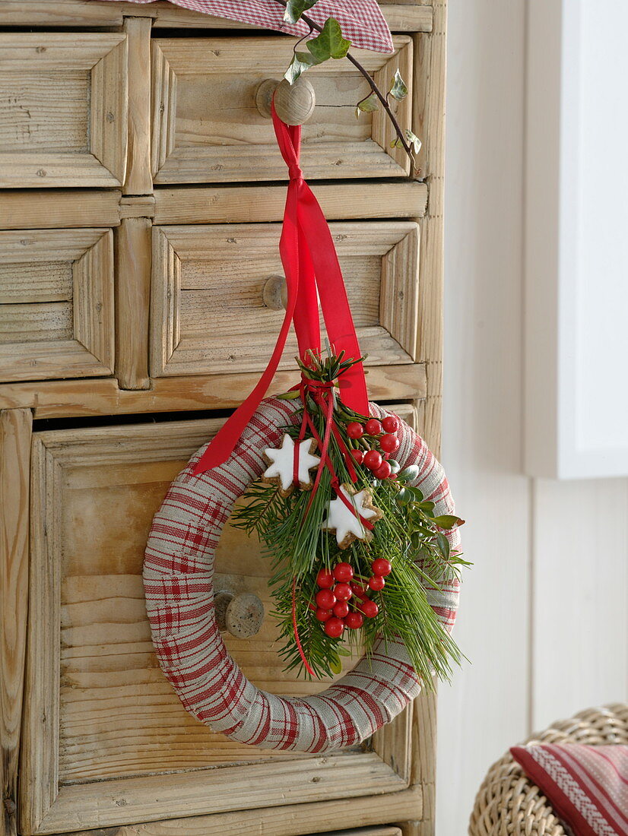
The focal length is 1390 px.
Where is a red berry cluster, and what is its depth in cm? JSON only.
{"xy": [344, 593], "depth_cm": 115.7}
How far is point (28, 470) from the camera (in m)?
1.21
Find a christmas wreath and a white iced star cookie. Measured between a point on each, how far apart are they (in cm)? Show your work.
Christmas wreath: pixel (309, 530), depth ≈ 116.8 cm
White iced star cookie: pixel (287, 465), depth ≈ 118.0 cm
Gap in the image plane ≈ 5.8 cm
Depth gap = 118.0 − 116.8 = 1.2 cm
Straight-line distance = √(gap in the image plane² + depth gap²) = √(5.8² + 1.2²) = 5.9 cm
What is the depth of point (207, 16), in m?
1.20
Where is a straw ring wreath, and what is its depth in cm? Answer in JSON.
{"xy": [201, 631], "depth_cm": 121.0}
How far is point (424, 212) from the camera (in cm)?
128.5
